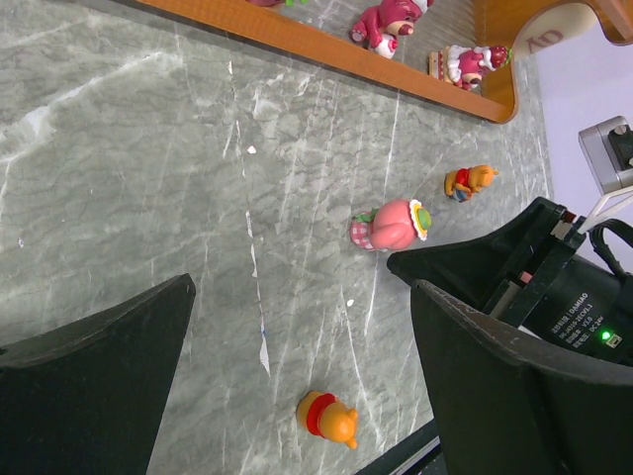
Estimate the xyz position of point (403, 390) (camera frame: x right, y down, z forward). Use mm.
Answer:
(80, 136, 350)

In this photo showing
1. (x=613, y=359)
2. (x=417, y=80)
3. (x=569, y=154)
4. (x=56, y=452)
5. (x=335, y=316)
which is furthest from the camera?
(x=569, y=154)

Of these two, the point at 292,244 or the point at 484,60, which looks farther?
the point at 484,60

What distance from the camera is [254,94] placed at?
0.272 meters

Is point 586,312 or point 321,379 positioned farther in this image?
point 321,379

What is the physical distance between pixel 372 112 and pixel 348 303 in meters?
0.175

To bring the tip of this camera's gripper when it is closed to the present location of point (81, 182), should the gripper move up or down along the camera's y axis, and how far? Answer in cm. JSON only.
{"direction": "up", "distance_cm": 4.7}

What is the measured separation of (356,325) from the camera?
31.9 centimetres

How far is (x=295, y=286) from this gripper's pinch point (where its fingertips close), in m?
0.133

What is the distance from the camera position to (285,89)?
29.0cm

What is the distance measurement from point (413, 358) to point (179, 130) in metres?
0.282

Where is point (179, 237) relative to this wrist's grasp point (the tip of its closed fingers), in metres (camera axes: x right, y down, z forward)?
(-0.074, -0.019, 0.080)

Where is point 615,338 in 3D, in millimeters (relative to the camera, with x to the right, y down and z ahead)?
(165, 54, 211)

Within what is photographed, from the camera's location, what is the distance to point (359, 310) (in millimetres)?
322

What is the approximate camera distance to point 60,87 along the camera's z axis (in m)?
0.195

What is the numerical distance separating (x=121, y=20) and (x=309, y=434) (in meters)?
0.292

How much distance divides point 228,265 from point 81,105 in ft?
0.394

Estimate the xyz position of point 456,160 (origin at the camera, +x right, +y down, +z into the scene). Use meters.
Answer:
(0.163, -0.091, 0.445)

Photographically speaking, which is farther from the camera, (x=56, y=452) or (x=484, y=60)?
(x=484, y=60)

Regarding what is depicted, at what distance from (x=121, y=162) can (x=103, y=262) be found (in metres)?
0.055

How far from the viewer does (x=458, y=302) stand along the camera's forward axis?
0.115m

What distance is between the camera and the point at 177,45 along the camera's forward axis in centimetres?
23.8

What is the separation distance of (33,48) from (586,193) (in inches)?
30.02

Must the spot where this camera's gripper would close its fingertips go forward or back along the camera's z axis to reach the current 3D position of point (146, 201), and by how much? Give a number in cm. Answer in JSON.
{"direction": "forward", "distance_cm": 6.9}

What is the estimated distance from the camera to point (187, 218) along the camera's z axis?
0.233 metres

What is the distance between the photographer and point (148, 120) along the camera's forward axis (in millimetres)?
223

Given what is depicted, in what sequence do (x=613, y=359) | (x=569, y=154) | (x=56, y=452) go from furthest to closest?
(x=569, y=154) > (x=613, y=359) > (x=56, y=452)
